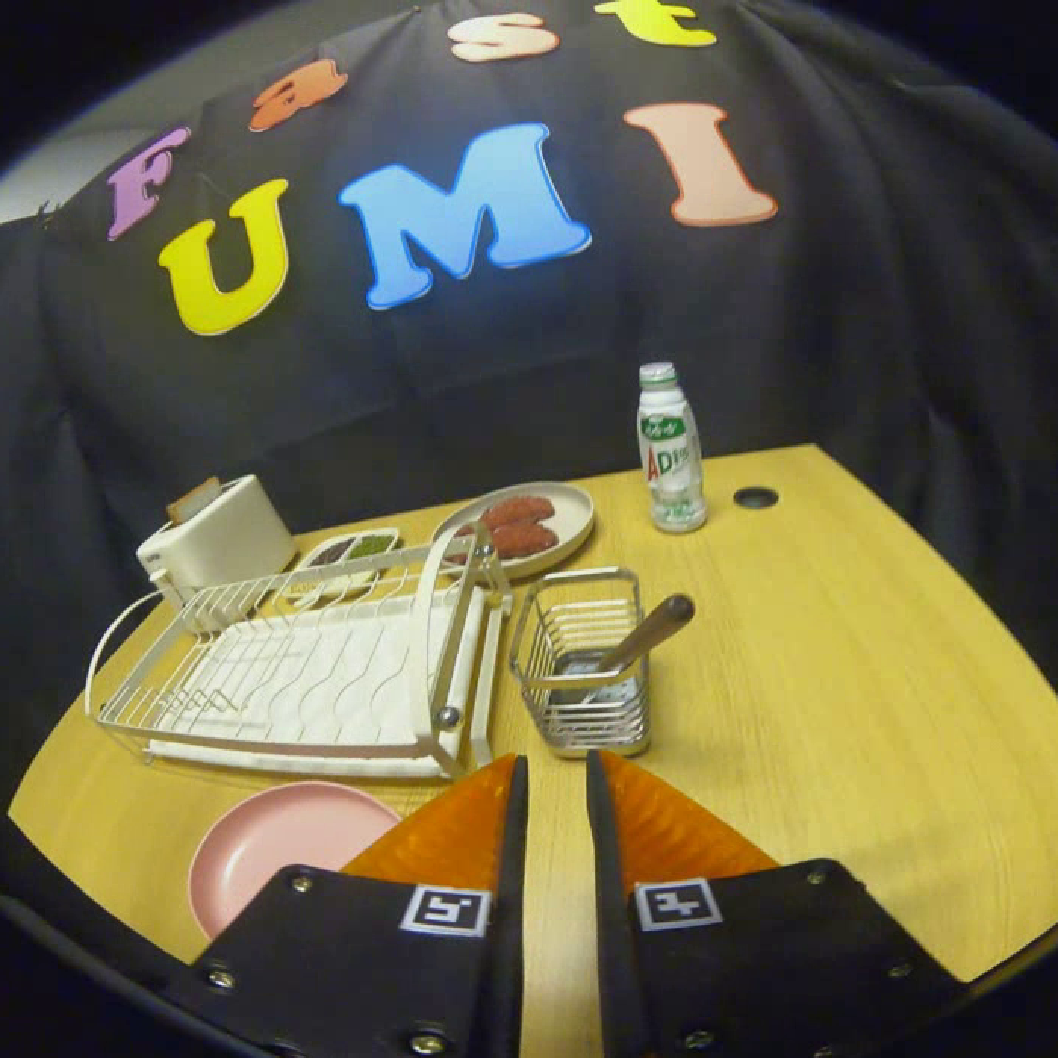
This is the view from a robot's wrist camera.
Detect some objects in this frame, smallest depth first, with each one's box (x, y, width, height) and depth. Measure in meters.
- brown handled utensil: [595, 593, 100, 79]; 0.202 m
- pink plate: [189, 781, 212, 157]; 0.261 m
- white dish rack: [85, 524, 427, 254]; 0.430 m
- white bottle: [637, 362, 70, 171]; 0.471 m
- reddish brown food: [492, 522, 67, 38]; 0.565 m
- white toaster: [136, 475, 159, 133]; 0.598 m
- white plate: [433, 481, 162, 99]; 0.605 m

